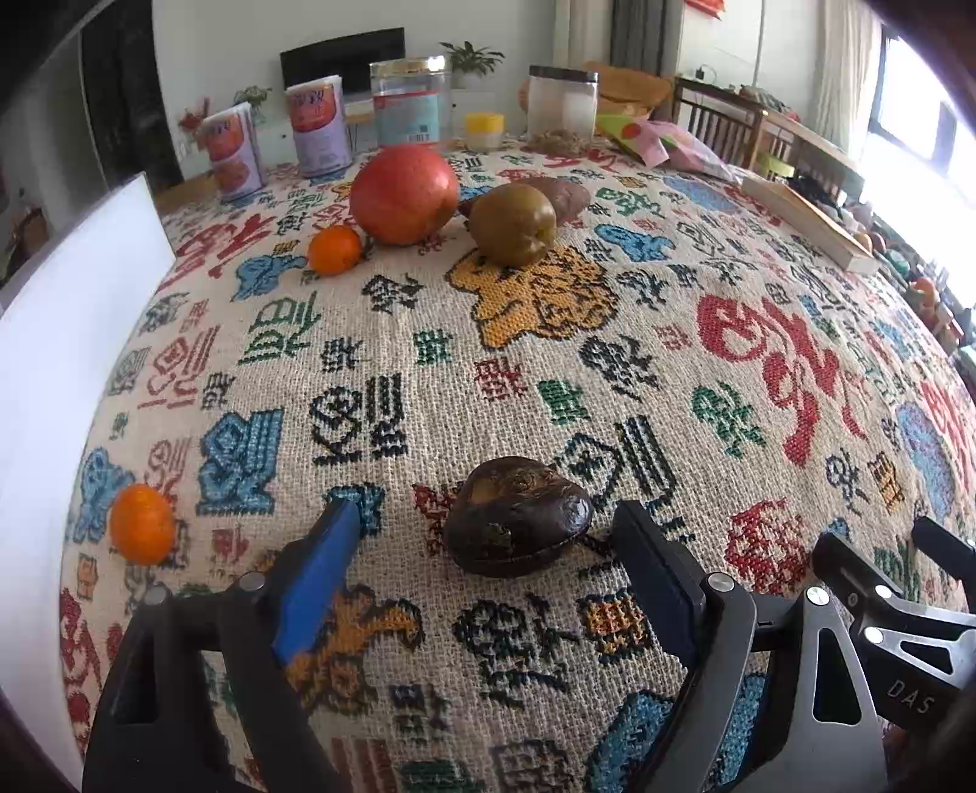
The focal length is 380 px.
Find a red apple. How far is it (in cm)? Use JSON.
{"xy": [404, 194], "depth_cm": 18.6}
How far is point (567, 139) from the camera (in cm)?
36.3
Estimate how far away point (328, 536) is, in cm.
8.9
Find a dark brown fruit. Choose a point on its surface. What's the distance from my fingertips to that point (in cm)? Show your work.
Where the fingertips would meet: pixel (482, 502), depth: about 13.1 cm
Dark brown fruit: pixel (516, 513), depth: about 9.3 cm
Forward = object depth - fingertip depth = 9.3 - 13.1 = -3.8 cm
Right of the fingertips: about 0.9 cm
Down from the fingertips: about -0.7 cm
Distance = sqrt(forward^2 + right^2 + down^2) = sqrt((-3.8)^2 + 0.9^2 + (-0.7)^2) = 4.0 cm
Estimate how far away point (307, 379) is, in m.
0.156
